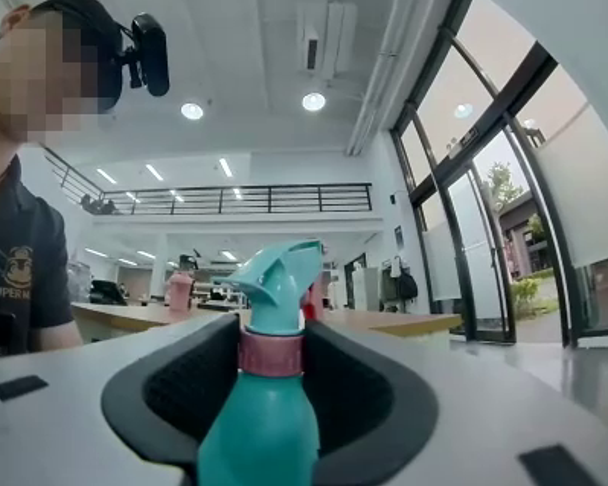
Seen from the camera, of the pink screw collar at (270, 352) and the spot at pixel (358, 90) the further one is the spot at pixel (358, 90).
